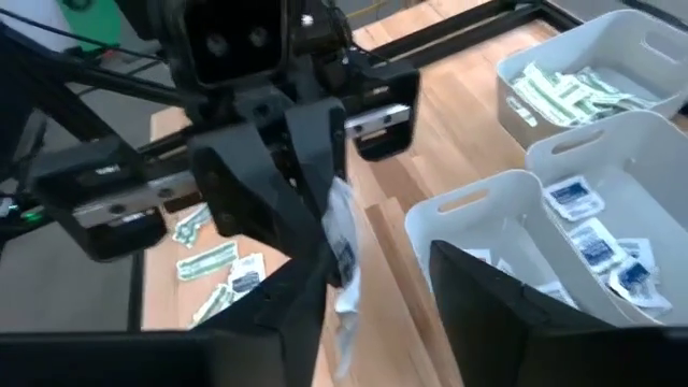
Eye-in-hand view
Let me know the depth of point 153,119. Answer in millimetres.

683 mm

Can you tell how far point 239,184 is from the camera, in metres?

0.144 m

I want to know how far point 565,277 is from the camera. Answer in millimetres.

339 mm

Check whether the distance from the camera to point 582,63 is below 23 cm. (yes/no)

no

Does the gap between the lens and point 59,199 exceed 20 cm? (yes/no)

no

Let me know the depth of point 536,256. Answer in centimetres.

36.8 cm

